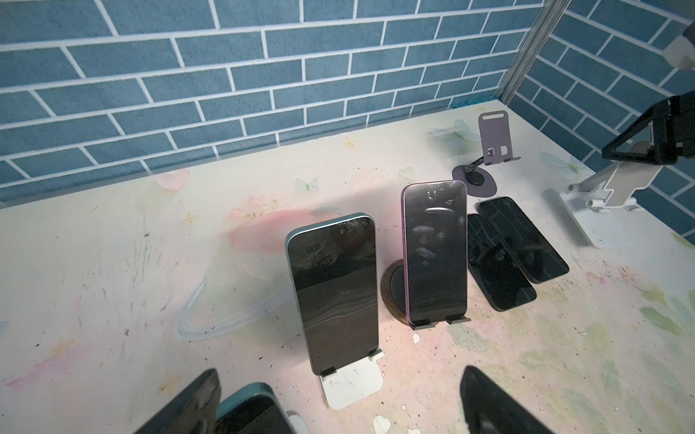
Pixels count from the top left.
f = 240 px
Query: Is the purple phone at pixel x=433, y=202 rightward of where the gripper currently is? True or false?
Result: True.
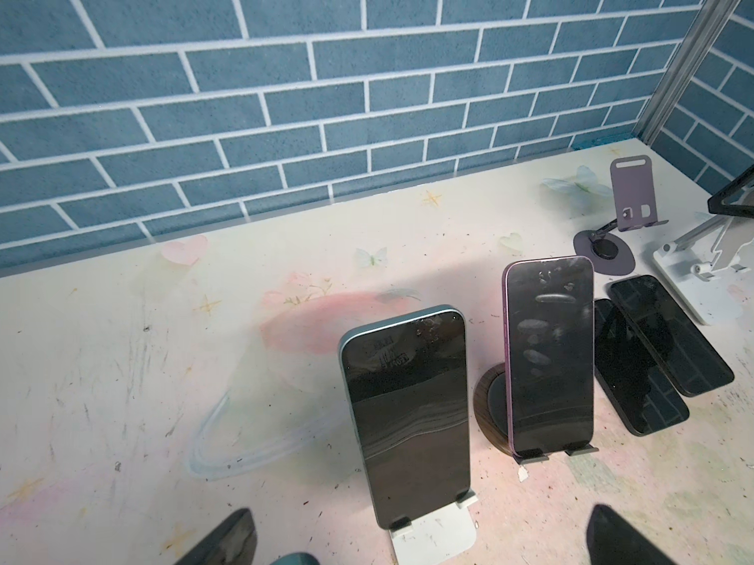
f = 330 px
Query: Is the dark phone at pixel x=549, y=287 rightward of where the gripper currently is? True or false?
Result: True.
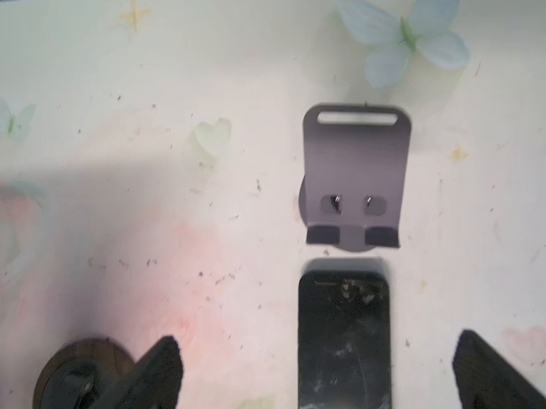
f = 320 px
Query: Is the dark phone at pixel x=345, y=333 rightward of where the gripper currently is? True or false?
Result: True.
